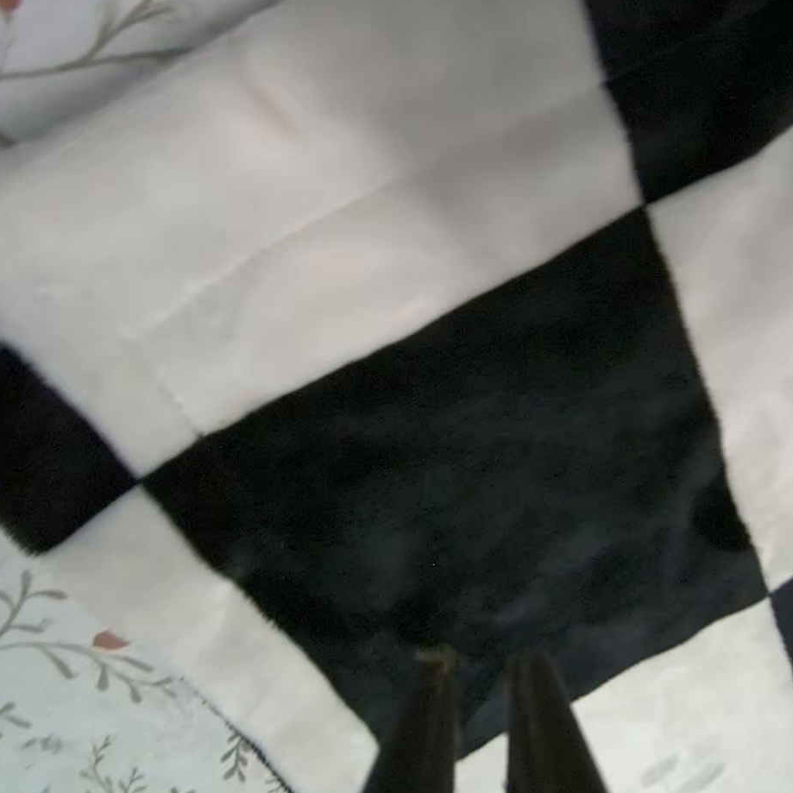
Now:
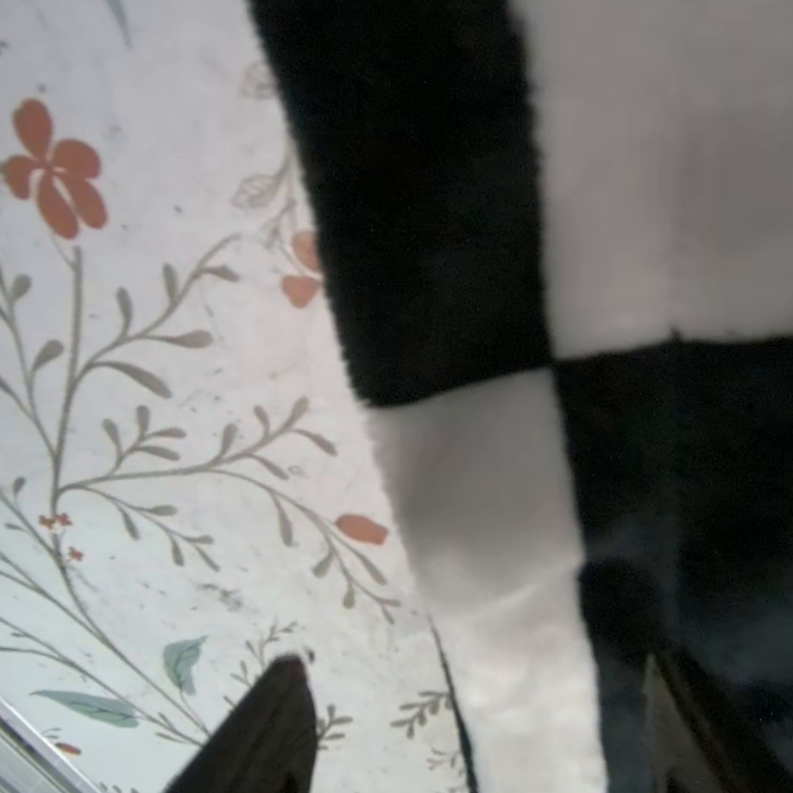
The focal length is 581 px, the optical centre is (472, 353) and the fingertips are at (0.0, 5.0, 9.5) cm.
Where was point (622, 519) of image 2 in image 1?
[232, 547]
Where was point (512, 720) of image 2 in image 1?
[269, 714]
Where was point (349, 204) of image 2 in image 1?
out of view
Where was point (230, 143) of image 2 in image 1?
out of view
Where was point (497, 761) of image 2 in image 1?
[281, 752]
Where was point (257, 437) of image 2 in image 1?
[8, 612]
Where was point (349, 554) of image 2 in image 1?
[117, 661]
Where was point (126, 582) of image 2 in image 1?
out of view
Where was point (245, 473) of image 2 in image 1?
[12, 641]
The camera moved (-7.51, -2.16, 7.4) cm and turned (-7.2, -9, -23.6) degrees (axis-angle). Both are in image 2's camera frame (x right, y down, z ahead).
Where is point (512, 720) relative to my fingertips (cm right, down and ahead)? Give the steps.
In image 1: (269, 714)
Lens distortion: small
Without the rotation = (269, 714) rotated by (7.2, 9, 23.6) degrees = (275, 526)
Shift in x = 275 - 512 = -237 px
Pixels from centre = 275 - 472 = -197 px
Depth = (focal length · move right - pixels from centre · move ahead) / shift = (581 · (-7.51) - (-197) · 7.4) / (-237) = (-4363.31 - (-1457.8)) / (-237) = -2905.51 / (-237) = 12.3 cm
Right of the camera ≈ 0.9 cm
Down from the camera ≈ 7.3 cm
From the fingertips = (right, down, depth) - fingertips = (0.9, 7.3, 12.3) - (0.0, 5.0, 9.5) = (0.9, 2.3, 2.8) cm
If I closed now, would that point be between the fingertips? no
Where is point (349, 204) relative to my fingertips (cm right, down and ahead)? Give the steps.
In image 1: out of view, so can't triangulate
Depth ≈ 8.8 cm
Right of the camera ≈ -1.8 cm
Down from the camera ≈ -2.1 cm
From the fingertips = (right, down, depth) - fingertips = (-1.8, -2.1, 8.8) - (0.0, 5.0, 9.5) = (-1.8, -7.1, -0.7) cm
If I closed now, would that point be between the fingertips? no
